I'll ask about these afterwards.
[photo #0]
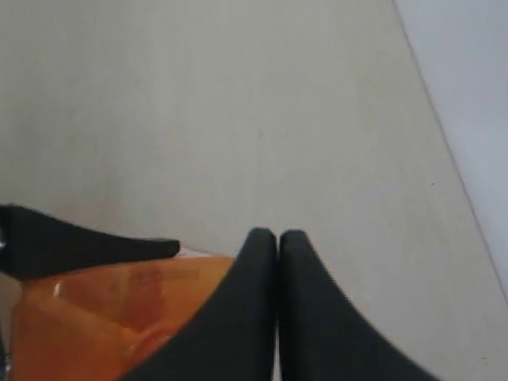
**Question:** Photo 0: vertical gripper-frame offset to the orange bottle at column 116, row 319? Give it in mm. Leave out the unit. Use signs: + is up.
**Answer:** -42

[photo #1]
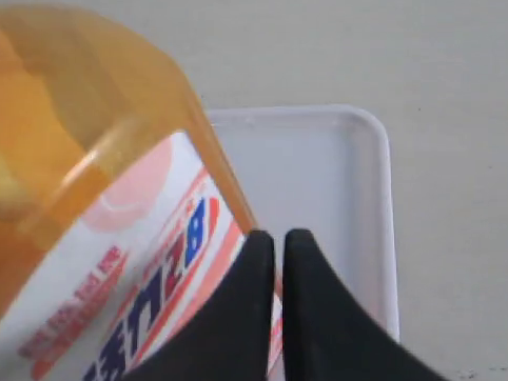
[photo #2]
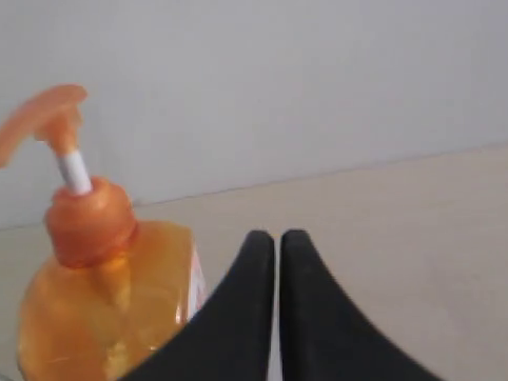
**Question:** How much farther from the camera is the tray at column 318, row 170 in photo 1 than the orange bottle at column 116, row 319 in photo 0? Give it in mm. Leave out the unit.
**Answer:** 166

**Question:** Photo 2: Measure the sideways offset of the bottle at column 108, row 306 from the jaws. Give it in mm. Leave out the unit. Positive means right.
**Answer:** -74

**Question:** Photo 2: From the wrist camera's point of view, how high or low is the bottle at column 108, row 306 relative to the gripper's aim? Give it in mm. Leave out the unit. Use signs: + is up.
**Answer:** -79

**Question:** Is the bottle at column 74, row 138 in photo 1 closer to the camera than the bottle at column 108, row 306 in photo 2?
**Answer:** Yes

